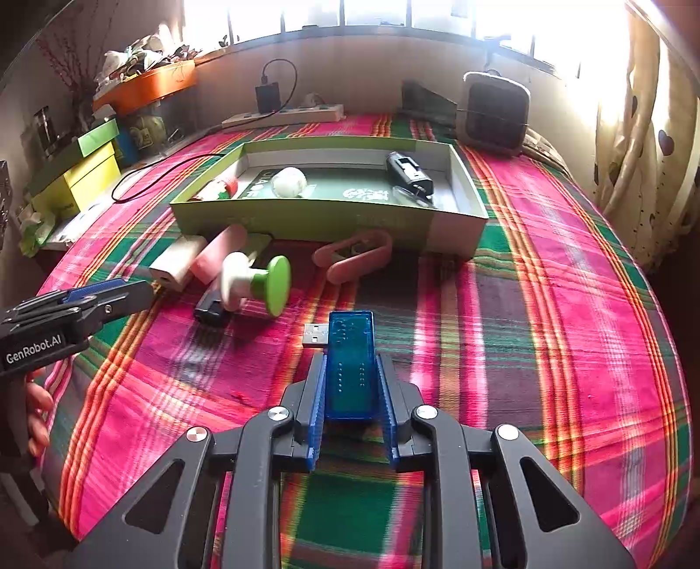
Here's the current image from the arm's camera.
If objects in the photo were listed from top to bottom, which of the white ball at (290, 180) or the pink clip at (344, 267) would come later? -> the pink clip
In a NumPy image array indexed as img[row, col] with row 0 at the top, is the row index of the white ball larger than that of the pink clip? -> no
